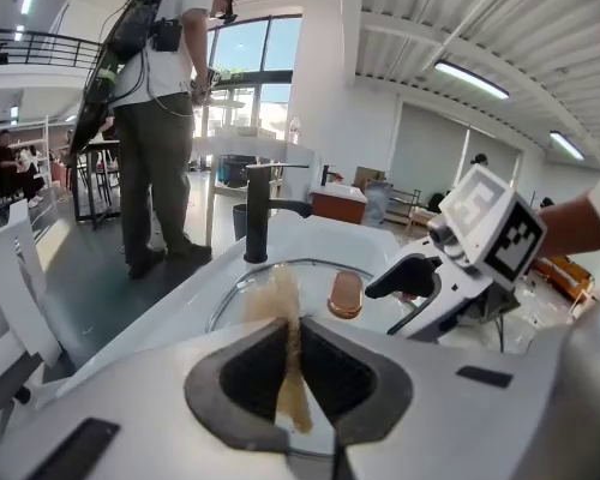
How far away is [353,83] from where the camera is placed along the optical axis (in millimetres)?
2815

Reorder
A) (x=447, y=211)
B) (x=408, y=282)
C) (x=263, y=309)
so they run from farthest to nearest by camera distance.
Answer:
(x=408, y=282) → (x=447, y=211) → (x=263, y=309)

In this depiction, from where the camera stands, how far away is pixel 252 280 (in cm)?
29.2

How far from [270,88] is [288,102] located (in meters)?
0.732

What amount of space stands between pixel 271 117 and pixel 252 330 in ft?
15.183

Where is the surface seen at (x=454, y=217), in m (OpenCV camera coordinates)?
(0.147, -0.018, 0.141)

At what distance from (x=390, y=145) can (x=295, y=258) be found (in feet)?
13.186

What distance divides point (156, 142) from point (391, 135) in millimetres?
4062

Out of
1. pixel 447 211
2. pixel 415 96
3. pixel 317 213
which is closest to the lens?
pixel 447 211

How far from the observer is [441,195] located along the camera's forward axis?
11.331 feet

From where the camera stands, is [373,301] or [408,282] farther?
[373,301]

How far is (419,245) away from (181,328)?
31.1cm

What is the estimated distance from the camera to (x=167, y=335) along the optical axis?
0.554 feet

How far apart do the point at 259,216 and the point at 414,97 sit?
179.36 inches

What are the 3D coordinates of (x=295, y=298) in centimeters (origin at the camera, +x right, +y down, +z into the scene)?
(-0.2, 3.6, 10.9)

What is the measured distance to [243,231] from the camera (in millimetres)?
1235

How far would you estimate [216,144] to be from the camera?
83.1 cm

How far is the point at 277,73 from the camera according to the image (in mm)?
3160

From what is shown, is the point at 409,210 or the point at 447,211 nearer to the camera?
the point at 447,211

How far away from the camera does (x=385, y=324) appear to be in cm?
25.1

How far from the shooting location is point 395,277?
0.223 meters

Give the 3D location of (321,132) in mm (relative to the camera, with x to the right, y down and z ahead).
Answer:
(472, -2288, 3422)

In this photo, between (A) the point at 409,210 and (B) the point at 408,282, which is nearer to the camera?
(B) the point at 408,282
